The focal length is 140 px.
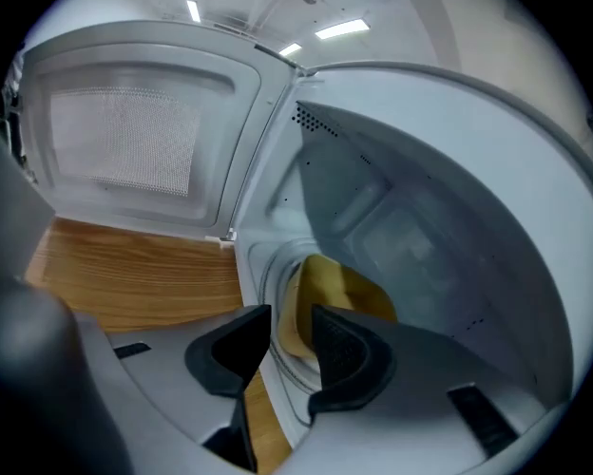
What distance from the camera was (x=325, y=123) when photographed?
4.90 inches

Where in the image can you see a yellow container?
[347, 294]

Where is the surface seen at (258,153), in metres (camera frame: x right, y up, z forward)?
(-0.039, 0.089, 0.136)

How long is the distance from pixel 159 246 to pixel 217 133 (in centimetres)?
17.5

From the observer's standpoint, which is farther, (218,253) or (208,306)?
(218,253)

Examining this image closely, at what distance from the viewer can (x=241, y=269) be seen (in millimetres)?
181

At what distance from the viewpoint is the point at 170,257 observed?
0.162m

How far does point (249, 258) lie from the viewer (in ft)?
0.621

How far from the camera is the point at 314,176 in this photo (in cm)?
18.8

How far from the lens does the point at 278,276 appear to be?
19.2cm

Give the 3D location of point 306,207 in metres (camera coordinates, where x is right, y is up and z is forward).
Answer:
(0.017, 0.051, 0.240)

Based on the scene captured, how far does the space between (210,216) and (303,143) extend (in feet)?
0.493

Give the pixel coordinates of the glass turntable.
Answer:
(265, 277)

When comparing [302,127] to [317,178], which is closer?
[302,127]

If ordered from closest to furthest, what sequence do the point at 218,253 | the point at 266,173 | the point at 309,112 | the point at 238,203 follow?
the point at 309,112
the point at 266,173
the point at 238,203
the point at 218,253

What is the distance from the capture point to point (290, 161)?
0.493 ft

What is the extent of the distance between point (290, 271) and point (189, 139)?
0.666ft

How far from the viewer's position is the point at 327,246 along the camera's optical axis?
0.960 ft

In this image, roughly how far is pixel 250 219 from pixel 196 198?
0.256 ft
